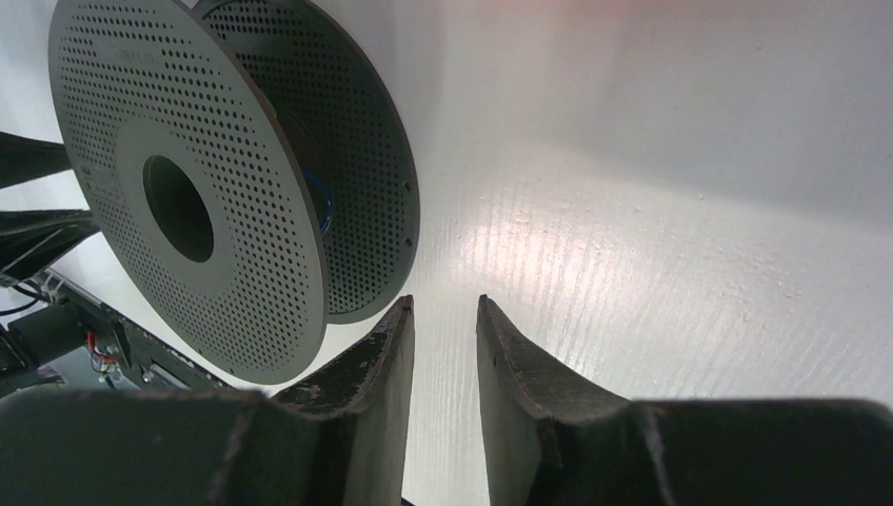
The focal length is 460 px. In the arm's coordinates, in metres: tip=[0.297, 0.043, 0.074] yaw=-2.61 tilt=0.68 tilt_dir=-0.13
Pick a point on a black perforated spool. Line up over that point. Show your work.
Black perforated spool: pixel (305, 62)
Going straight down, the gripper lands at: (526, 231)
Gap right in the image ≈ -0.121 m
Gap up in the image ≈ 0.062 m
Image right, in the arm's axes = (cos(yaw), sin(yaw)) = (cos(-2.61), sin(-2.61)) = (-0.862, -0.507)
Image up, in the arm's axes = (-sin(yaw), cos(yaw)) = (0.507, -0.862)
Move = gap right × image right + gap up × image up = -0.121 × (-0.862, -0.507) + 0.062 × (0.507, -0.862) = (0.136, 0.008) m
Goal = tip + move = (0.297, 0.043) + (0.136, 0.008) = (0.433, 0.051) m
Length of the move = √(0.136² + 0.008²) = 0.136 m
Lined up before moving (within 0.02 m)? 0.136 ≥ 0.02, so no
